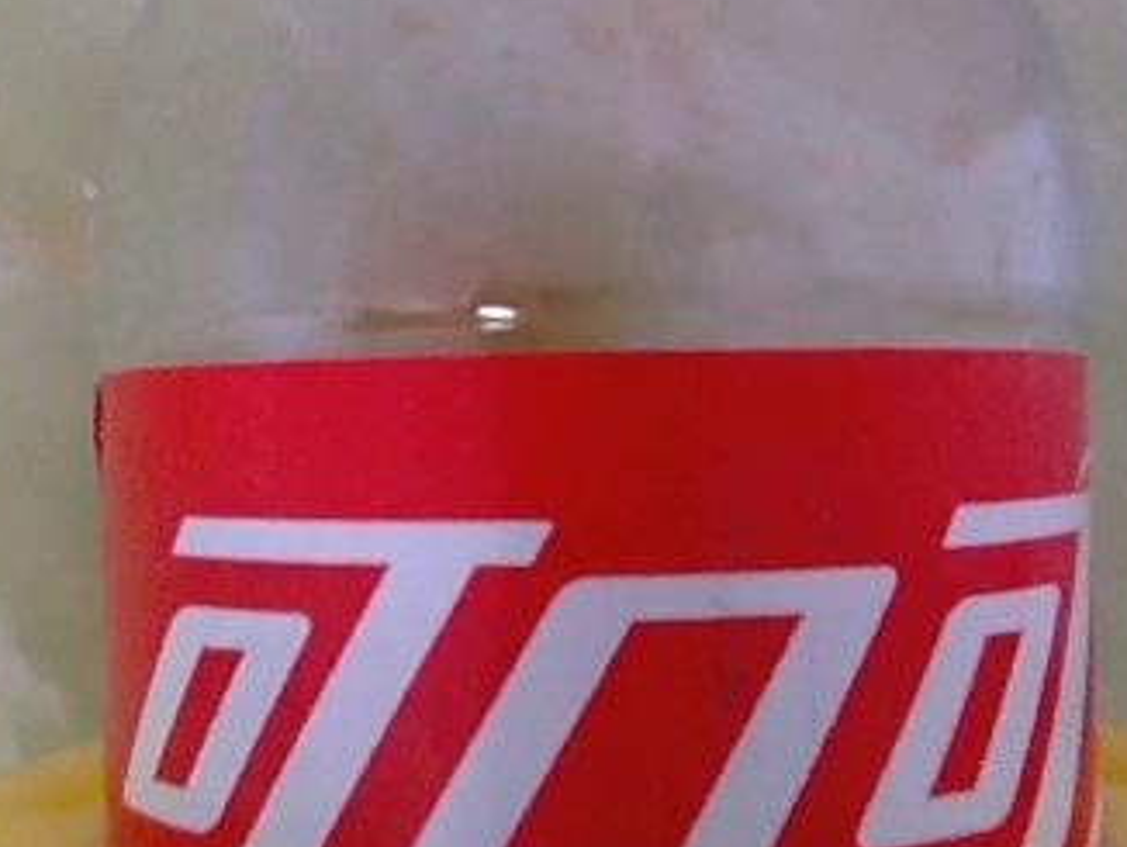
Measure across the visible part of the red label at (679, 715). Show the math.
Actual span ≈ 5.0 cm
Edge pixels: (108, 715), (1090, 715)
Apparent span = 1090 - 108 = 982 px
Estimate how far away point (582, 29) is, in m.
0.071
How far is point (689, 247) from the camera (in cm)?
6.7
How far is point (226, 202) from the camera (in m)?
0.073
